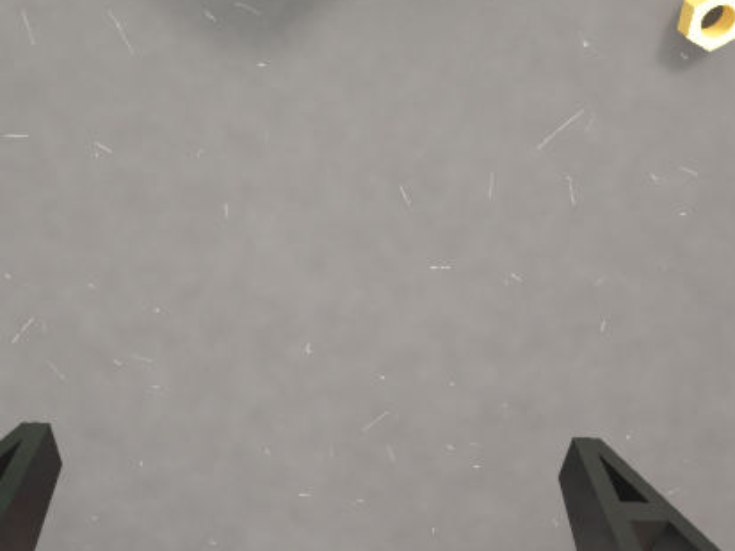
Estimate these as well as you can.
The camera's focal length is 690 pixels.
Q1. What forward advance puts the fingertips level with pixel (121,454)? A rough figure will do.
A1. about 196 mm

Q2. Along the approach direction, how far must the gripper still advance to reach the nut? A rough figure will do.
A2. about 186 mm

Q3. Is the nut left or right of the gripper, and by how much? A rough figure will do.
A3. right 151 mm

